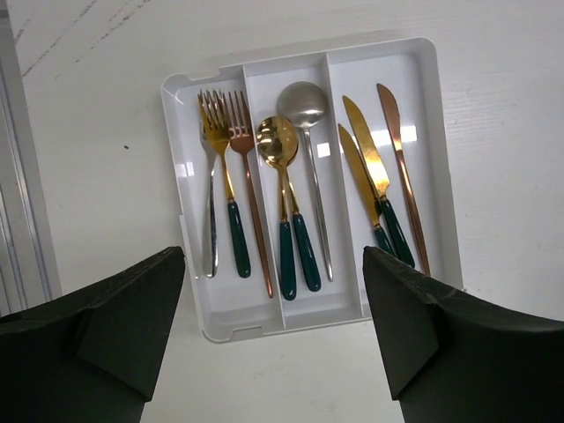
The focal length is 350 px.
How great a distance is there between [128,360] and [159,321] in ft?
0.079

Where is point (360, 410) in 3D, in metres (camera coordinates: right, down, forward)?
(0.088, 0.223, 0.395)

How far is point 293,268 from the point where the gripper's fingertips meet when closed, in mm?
219

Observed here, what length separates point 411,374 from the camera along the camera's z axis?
0.301ft

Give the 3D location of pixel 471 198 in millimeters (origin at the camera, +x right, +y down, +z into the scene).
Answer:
(203, -19, 373)

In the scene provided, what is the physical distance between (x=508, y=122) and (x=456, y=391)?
1.262 feet

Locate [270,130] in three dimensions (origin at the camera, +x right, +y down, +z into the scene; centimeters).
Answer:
(-1.4, -8.6, 34.5)

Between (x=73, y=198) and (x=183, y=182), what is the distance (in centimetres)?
12.5

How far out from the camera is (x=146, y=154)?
36.3 cm

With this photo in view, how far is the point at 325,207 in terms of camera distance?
1.200ft

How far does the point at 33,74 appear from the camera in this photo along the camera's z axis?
0.354m

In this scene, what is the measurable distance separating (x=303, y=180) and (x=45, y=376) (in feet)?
1.027

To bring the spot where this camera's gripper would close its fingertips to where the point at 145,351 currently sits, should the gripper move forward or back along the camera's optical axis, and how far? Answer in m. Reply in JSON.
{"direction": "back", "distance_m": 0.040}

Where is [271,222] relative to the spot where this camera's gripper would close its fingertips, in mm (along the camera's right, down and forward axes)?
(-8, -10, 217)

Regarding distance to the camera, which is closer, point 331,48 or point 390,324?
point 390,324

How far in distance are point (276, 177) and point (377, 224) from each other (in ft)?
0.384

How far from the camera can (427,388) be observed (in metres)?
0.083

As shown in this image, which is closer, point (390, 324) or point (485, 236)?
point (390, 324)

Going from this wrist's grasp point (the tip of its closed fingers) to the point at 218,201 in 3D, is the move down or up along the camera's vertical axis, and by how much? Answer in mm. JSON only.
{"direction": "up", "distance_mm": 32}

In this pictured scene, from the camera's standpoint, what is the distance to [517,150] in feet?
1.209

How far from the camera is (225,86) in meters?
0.352

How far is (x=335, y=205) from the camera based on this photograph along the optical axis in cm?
36.6

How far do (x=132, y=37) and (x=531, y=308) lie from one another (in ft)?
1.720

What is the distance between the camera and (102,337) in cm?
8.5

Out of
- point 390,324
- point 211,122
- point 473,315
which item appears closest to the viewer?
point 473,315

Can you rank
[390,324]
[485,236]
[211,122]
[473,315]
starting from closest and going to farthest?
[473,315] < [390,324] < [211,122] < [485,236]
